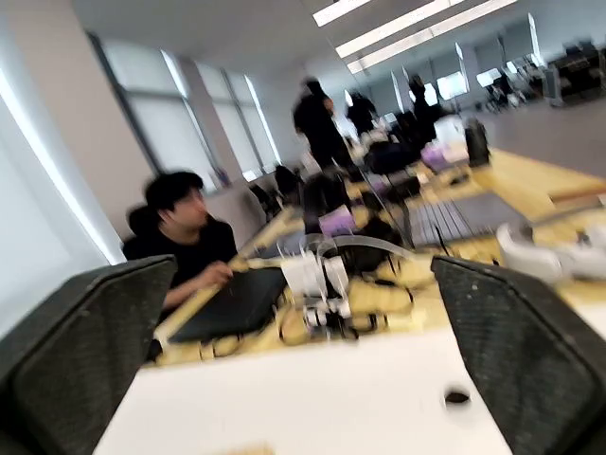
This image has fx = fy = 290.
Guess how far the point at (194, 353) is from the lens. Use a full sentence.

Along the camera's viewing axis, the point at (194, 353) is 63.7cm out.

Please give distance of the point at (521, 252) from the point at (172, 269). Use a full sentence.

Between the point at (521, 252) and the point at (172, 269), the distance is 50.5cm.

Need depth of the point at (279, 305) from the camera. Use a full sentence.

Along the camera's viewing axis, the point at (279, 305) is 69.8cm out.

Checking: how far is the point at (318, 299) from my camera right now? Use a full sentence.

Seen from the camera, the point at (318, 299) lies at a depth of 58.0cm.

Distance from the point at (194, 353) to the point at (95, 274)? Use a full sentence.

Measured point to point, the point at (95, 274) and the point at (194, 353) are 64.4cm apart.

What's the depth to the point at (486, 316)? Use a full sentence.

The image puts the point at (486, 316) at a depth of 6.9cm.

